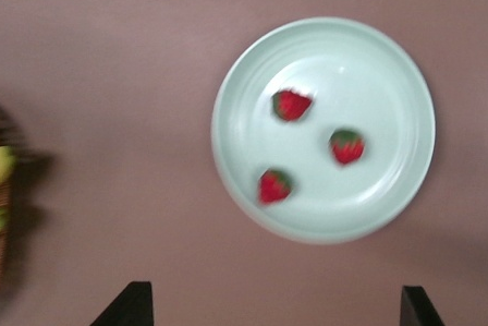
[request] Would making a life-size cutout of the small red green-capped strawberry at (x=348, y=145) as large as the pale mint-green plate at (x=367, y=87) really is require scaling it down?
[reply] No.
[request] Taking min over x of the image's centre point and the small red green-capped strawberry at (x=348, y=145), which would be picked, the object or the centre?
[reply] The centre.
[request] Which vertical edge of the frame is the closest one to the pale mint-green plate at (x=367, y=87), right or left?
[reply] Right.
